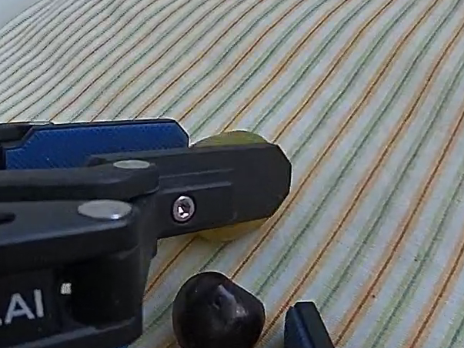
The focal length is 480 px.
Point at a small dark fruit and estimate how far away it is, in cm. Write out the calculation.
Pixel: (216, 316)
Edge pixels: (176, 295), (252, 347)
Size in the image = √((252 - 176)² + (347 - 295)²) = 92 px
Physical size ≈ 2.4 cm
Depth = focal length · physical size / size in the image = 480 · 2.4 / 92 = 12.5 cm
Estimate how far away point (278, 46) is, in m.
0.193
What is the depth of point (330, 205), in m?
0.145
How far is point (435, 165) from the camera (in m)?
0.143
